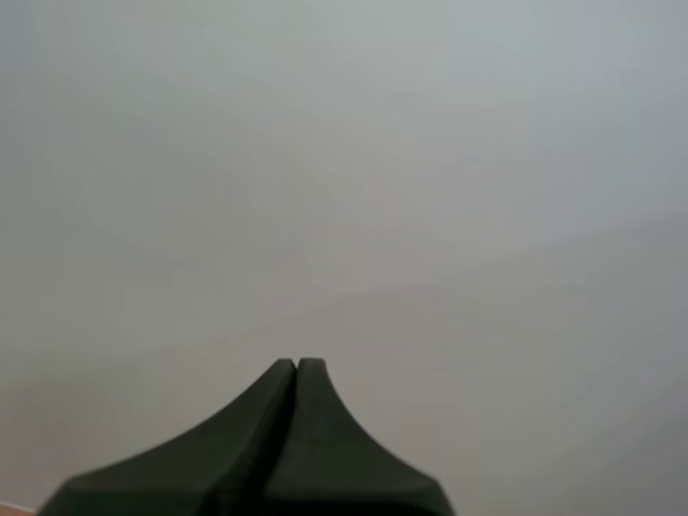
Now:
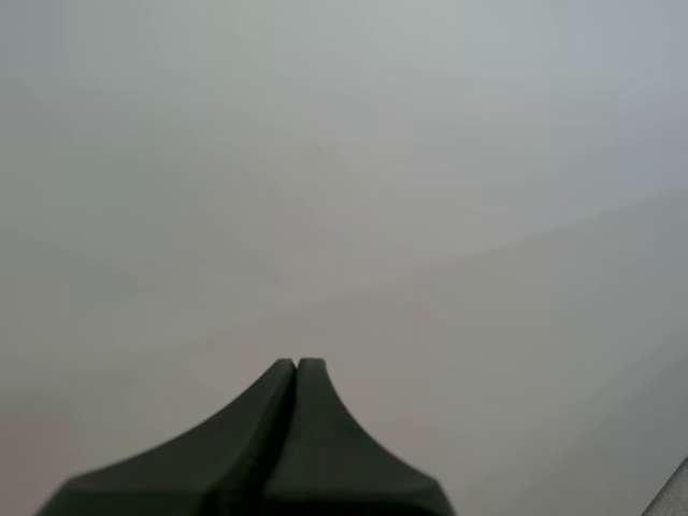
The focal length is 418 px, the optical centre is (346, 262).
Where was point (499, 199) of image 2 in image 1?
[545, 199]
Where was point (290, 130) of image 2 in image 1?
[329, 122]
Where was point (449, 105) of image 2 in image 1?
[497, 99]
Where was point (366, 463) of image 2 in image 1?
on the gripper
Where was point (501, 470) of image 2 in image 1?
[532, 482]
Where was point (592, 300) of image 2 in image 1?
[640, 309]
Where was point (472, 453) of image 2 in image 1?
[502, 462]
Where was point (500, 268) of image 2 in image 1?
[542, 272]
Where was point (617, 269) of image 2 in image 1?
[670, 277]
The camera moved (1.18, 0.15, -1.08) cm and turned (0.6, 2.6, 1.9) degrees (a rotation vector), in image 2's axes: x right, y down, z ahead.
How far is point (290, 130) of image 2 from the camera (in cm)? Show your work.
Match in image 1: (329, 122)
Lens distortion: small
Corrected for the turn = (329, 122) rotated by (-0.6, -2.6, -1.9) degrees = (305, 127)
Parallax in x = 305 − 290 = 15 px
Pixels from centre = 305 − 346 = -41 px
Depth = (focal length × move right − pixels from centre × move ahead) ÷ parallax = (418 × 1.18 − (-41) × (-1.08)) ÷ 15 = (493.24 − 44.28) ÷ 15 = 448.96 ÷ 15 = 29.9 cm
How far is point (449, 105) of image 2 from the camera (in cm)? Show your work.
Match in image 1: (497, 99)
Lens distortion: small
Corrected for the turn = (497, 99) rotated by (-0.6, -2.6, -1.9) degrees = (470, 102)
Parallax in x = 470 − 449 = 21 px
Pixels from centre = 470 − 346 = 124 px
Depth = (focal length × move right − pixels from centre × move ahead) ÷ parallax = (418 × 1.18 − 124 × (-1.08)) ÷ 21 = (493.24 − (-133.92)) ÷ 21 = 627.16 ÷ 21 = 29.9 cm
